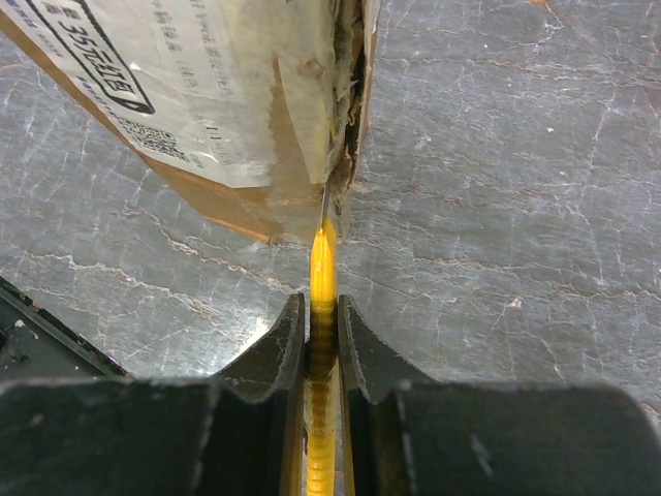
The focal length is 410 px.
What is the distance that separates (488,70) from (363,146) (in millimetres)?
85

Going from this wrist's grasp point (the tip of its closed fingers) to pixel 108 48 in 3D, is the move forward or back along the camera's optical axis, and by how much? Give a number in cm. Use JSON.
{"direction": "back", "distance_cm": 7.3}

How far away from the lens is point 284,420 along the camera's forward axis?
0.06 metres

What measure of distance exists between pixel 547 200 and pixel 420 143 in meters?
0.07

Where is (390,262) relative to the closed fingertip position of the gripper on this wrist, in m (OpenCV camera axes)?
(0.032, -0.014, 0.049)

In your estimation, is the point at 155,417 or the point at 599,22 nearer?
the point at 155,417

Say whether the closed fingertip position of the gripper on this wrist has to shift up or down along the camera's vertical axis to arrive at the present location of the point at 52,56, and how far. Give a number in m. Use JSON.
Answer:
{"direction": "up", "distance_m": 0.060}

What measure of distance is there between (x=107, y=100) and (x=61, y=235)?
15.5 cm

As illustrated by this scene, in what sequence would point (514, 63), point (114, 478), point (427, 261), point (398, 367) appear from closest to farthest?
1. point (114, 478)
2. point (398, 367)
3. point (427, 261)
4. point (514, 63)

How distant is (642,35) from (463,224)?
6.14 inches

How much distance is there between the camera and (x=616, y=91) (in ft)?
0.71

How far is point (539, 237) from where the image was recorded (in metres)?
0.20

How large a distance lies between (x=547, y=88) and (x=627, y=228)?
0.284ft

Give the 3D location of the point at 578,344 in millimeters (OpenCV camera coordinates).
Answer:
(113, 43, 181)

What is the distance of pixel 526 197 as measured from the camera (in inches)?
7.98

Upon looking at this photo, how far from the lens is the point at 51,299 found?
0.675 feet

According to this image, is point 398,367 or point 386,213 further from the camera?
point 386,213

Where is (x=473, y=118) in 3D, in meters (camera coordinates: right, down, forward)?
(0.079, -0.071, 0.218)

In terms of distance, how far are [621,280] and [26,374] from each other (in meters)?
0.29

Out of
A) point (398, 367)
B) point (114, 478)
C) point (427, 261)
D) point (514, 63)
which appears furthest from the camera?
point (514, 63)

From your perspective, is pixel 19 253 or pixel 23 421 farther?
pixel 19 253

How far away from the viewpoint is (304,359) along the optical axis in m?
0.11

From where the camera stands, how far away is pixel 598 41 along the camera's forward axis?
227 mm

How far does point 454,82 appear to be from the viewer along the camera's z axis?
226mm

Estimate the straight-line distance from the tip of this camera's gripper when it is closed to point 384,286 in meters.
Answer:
0.05

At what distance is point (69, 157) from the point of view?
0.23 m

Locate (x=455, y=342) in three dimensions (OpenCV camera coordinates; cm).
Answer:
(5.8, 4.3, 18.5)
